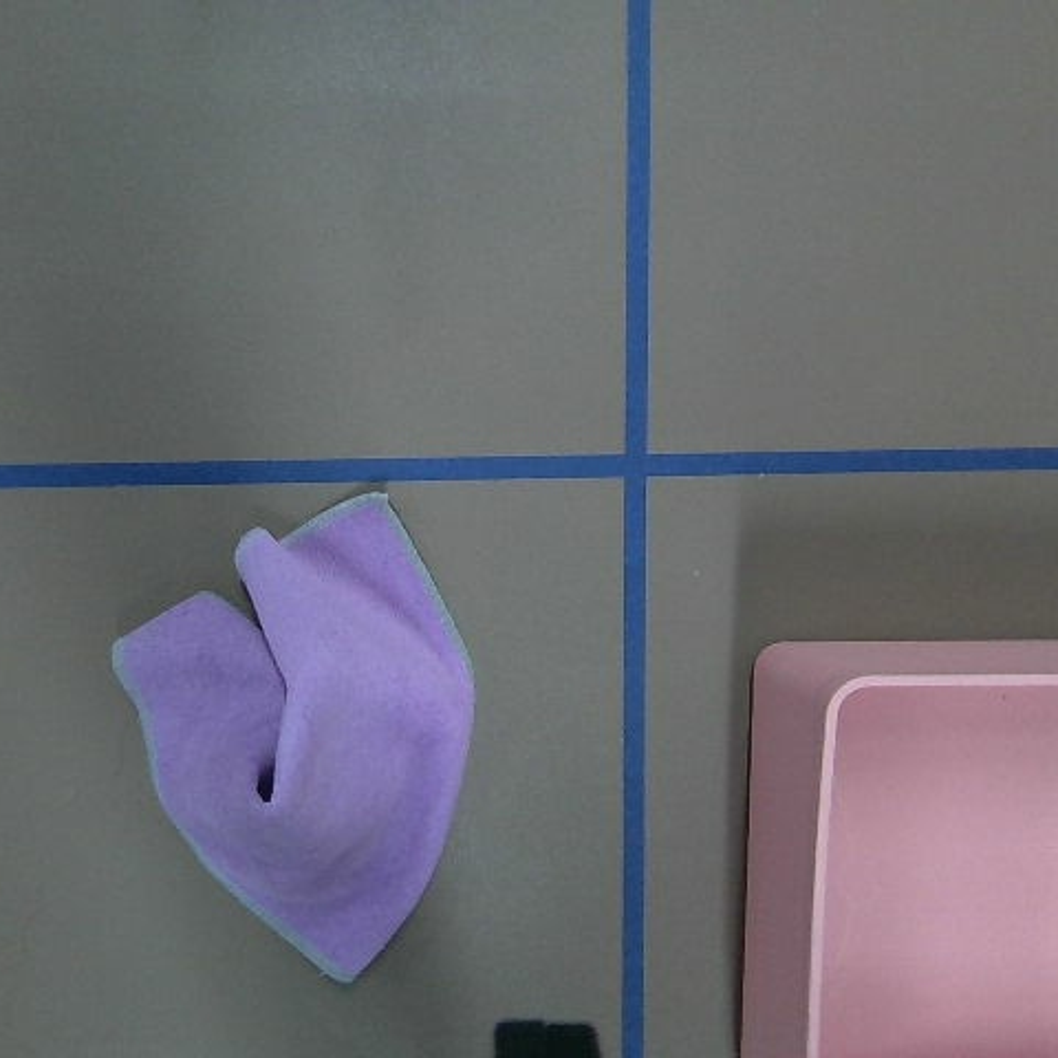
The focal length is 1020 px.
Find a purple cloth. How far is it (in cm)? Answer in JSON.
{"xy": [309, 732], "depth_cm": 36.8}
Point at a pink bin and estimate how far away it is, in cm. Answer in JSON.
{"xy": [955, 832], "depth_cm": 47.2}
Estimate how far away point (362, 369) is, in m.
0.441
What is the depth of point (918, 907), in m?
0.474
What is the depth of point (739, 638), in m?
0.461
